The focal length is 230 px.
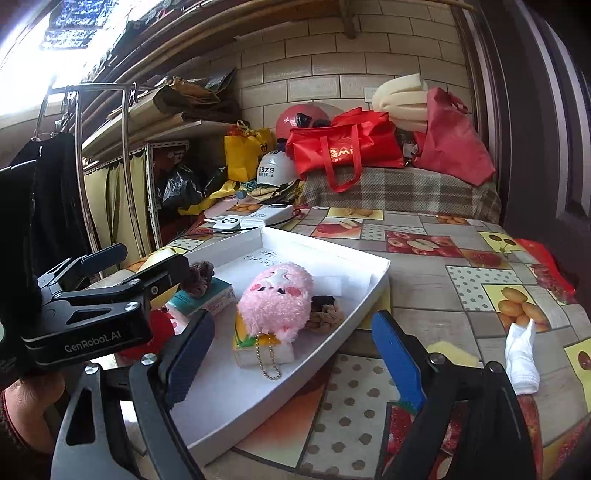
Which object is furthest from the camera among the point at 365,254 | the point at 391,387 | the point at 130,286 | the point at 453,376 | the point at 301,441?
the point at 365,254

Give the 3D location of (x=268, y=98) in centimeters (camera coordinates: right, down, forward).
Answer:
(-12.9, -81.1, 102.0)

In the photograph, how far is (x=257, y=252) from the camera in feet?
1.352

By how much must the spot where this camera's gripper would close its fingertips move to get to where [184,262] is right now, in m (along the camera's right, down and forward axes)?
(-0.073, -0.028, 0.012)

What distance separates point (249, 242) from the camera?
40.8 cm

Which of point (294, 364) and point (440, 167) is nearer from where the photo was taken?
point (294, 364)

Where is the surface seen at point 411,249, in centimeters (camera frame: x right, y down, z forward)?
(22.7, -0.3, 39.4)

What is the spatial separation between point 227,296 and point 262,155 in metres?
0.865

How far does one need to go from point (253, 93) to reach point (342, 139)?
0.698 m

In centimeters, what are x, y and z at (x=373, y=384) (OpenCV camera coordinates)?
(6.8, 11.4, 16.0)

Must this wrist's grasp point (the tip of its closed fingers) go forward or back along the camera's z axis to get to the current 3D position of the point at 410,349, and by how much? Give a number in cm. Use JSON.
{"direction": "back", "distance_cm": 5.3}

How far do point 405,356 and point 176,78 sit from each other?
43.14 inches

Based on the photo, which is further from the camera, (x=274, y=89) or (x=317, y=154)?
(x=274, y=89)

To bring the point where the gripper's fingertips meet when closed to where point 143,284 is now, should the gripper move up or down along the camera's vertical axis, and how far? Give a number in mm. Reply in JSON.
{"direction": "up", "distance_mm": 18}

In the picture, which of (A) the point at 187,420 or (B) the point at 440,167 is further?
(B) the point at 440,167

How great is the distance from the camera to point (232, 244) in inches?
15.04

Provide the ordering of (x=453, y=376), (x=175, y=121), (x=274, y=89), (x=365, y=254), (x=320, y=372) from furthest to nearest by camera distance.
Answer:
(x=274, y=89) → (x=175, y=121) → (x=365, y=254) → (x=320, y=372) → (x=453, y=376)

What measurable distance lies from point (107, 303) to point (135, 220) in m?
0.919

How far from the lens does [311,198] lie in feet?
2.710

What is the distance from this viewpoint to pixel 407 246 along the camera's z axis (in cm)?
40.6

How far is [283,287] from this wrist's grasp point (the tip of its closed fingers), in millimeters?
52

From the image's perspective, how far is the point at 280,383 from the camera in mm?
128

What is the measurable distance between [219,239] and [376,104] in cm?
74.3

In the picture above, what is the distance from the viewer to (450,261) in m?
0.338

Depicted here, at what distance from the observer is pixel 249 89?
102.4 cm

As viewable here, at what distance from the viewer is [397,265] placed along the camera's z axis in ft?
1.133

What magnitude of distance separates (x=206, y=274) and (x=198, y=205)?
3.154ft
